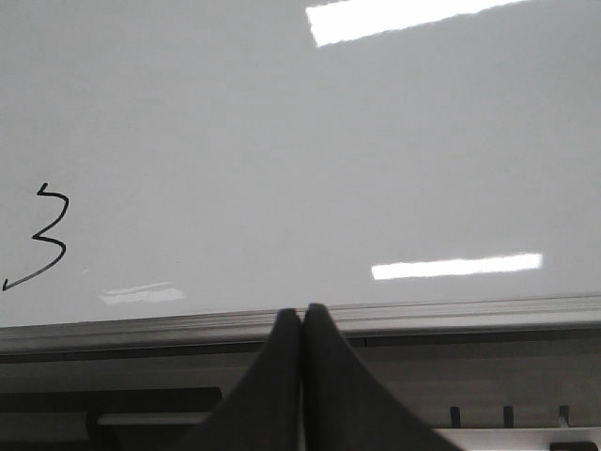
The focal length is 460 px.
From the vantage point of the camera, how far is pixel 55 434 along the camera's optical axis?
448 millimetres

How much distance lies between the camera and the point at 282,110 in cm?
34.8

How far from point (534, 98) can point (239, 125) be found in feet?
0.680

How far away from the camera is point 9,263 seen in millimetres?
387

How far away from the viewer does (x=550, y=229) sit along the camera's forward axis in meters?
0.291

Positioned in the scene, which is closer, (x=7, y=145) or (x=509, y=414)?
(x=509, y=414)

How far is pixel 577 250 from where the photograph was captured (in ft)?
0.937

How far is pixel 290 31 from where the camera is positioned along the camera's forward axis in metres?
0.354

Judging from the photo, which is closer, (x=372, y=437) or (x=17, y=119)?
(x=372, y=437)

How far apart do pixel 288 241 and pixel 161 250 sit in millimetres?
101

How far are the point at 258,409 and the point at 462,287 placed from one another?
25.2 centimetres

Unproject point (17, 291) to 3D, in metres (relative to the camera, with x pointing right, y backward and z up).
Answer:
(-0.235, -0.381, -0.062)

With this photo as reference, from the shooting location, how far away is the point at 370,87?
0.332 meters

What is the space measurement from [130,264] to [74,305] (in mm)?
57

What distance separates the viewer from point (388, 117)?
12.86 inches

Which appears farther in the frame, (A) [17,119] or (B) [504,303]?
(A) [17,119]

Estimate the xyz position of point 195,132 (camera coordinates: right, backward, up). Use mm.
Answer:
(-86, -364, 66)

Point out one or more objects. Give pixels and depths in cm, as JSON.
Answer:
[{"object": "rail", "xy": [451, 316], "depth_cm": 29.5}]
